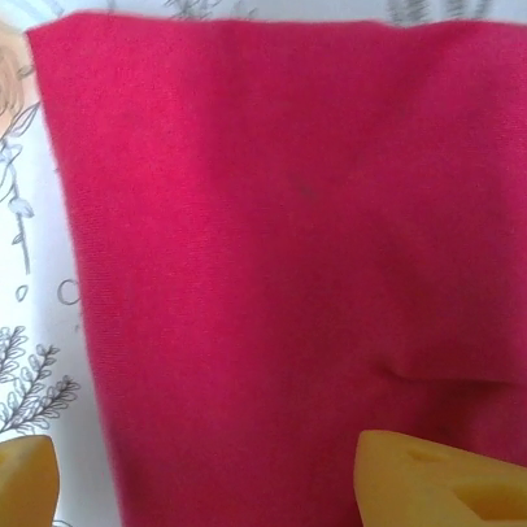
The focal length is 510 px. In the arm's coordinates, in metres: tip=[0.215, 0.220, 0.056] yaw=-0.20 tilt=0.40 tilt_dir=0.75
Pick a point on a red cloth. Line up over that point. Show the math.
Red cloth: at (343, 226)
Spot straight below the gripper: (169, 388)
Error right in the image ≈ 0.047 m
Error up in the image ≈ 0.040 m
Image right, in the arm's axes = (cos(yaw), sin(yaw)) = (cos(-0.20), sin(-0.20)) = (0.980, -0.199)
Image up, in the arm's axes = (-sin(yaw), cos(yaw)) = (0.199, 0.980)
Move = error right × image right + error up × image up = 0.047 × (0.980, -0.199) + 0.040 × (0.199, 0.980) = (0.054, 0.030) m
Target = tip + move = (0.215, 0.220) + (0.054, 0.030) = (0.269, 0.250) m
Length of the move = √(0.054² + 0.030²) = 0.062 m
Lined up before the move (within 0.02 m)? 0.062 ≥ 0.02, so no
